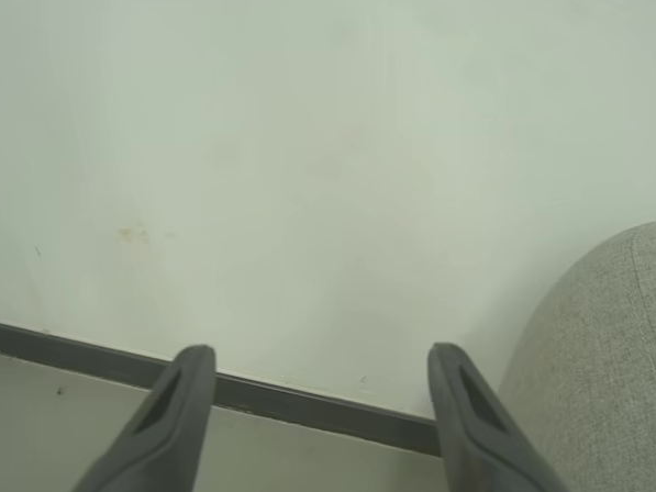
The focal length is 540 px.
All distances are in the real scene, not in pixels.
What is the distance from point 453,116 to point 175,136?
224mm

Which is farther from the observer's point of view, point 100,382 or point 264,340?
point 100,382

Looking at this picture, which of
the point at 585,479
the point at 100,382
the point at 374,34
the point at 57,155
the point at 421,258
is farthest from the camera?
the point at 100,382

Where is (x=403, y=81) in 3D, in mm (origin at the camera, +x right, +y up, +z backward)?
(52, 109, -390)

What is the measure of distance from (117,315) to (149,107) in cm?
24.2

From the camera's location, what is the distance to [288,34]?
0.403m

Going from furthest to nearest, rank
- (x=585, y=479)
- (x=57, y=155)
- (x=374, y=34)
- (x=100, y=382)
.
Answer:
(x=100, y=382), (x=57, y=155), (x=374, y=34), (x=585, y=479)

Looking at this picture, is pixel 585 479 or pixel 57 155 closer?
pixel 585 479

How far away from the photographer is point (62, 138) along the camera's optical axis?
507 mm

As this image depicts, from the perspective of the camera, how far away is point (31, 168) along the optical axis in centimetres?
53.4

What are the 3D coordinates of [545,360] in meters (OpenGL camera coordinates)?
(0.117, -0.060, -0.280)

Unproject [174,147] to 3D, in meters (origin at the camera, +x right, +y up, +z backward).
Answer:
(-0.127, 0.080, -0.473)

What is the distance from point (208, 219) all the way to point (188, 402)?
0.413m

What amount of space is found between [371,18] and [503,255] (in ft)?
0.623

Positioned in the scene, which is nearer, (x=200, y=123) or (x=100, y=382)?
(x=200, y=123)

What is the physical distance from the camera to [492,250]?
1.377 feet

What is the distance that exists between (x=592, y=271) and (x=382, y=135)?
180 mm

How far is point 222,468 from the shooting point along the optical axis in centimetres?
52.4

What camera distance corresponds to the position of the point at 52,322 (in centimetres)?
63.2

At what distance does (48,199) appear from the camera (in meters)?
0.545

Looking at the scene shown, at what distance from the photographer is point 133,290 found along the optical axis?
1.854 feet

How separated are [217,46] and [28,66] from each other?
0.589 ft

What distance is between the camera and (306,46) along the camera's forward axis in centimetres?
40.2
